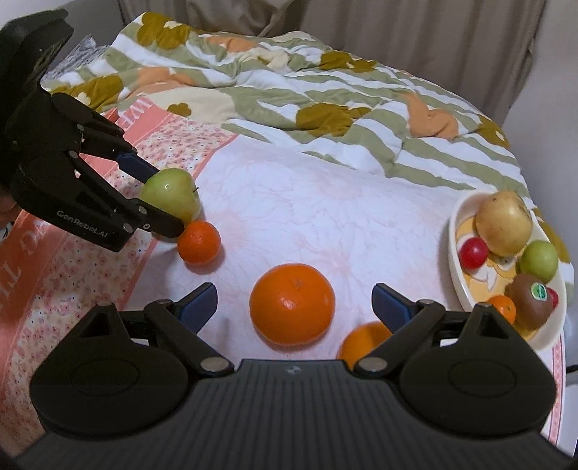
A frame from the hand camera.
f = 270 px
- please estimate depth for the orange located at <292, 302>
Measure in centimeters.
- About 16.2 cm.
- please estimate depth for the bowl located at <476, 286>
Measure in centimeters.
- About 21.7 cm.
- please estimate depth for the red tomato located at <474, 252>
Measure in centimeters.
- About 21.4 cm.
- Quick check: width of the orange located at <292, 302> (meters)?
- I'd estimate 0.056 m.
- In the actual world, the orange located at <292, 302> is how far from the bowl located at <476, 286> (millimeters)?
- Best guess: 192 mm.
